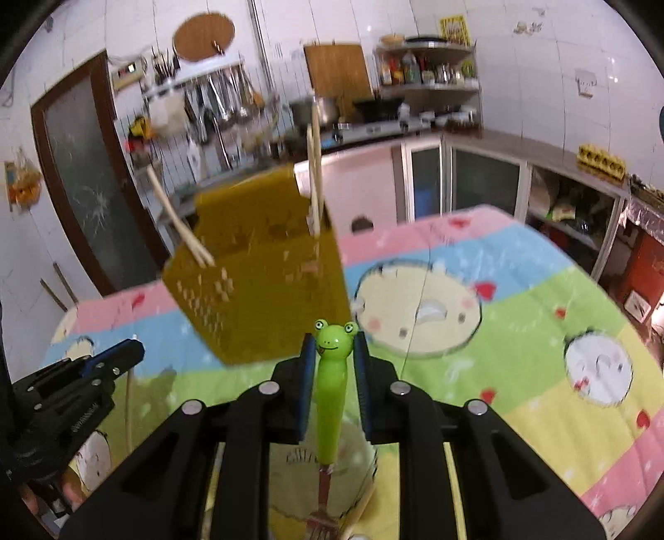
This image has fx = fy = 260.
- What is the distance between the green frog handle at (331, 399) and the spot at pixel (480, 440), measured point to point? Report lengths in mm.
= 70
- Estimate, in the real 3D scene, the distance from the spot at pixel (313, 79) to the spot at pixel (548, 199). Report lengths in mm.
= 1498
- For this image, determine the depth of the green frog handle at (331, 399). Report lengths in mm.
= 105
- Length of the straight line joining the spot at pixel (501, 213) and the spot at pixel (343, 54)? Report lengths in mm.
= 1614
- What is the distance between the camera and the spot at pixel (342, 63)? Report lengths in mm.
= 1270
